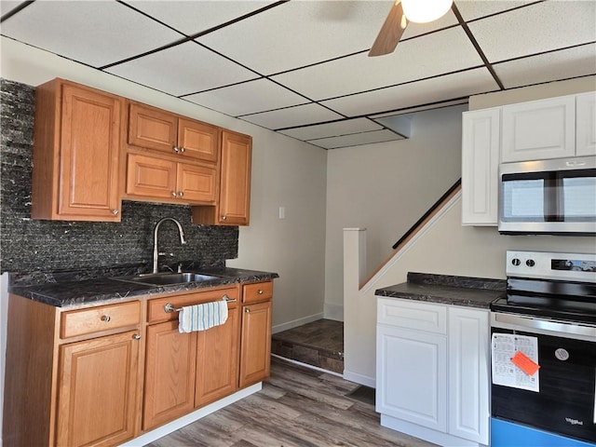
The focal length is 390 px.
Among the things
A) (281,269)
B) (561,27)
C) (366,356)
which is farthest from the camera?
(281,269)

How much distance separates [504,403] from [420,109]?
88.0 inches

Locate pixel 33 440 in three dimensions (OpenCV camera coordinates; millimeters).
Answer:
(-1311, 1076, 1931)

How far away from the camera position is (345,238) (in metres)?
3.40

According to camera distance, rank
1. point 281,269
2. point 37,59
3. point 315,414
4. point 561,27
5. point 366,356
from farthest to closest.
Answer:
point 281,269 → point 366,356 → point 315,414 → point 37,59 → point 561,27

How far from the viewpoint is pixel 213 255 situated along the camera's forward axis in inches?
134

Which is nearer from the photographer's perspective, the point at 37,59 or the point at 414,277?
the point at 37,59

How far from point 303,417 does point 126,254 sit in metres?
1.67

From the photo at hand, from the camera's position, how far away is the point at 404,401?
97.7 inches

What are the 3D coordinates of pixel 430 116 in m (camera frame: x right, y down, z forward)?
(1.40, -1.12, 4.11)

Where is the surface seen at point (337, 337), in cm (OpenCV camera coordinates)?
(40, 116, 395)

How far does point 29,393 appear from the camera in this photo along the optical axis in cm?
198

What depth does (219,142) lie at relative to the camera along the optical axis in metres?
3.03

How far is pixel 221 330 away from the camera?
2672 mm

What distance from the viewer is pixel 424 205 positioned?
13.8 ft

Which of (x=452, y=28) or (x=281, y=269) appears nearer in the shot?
(x=452, y=28)

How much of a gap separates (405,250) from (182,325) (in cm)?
178

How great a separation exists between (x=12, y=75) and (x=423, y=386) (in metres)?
3.01

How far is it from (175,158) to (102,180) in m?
0.55

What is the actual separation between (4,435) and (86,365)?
0.72 m

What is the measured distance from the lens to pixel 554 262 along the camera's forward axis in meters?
2.38

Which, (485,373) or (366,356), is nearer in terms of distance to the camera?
(485,373)

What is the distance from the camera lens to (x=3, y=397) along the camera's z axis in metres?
2.15
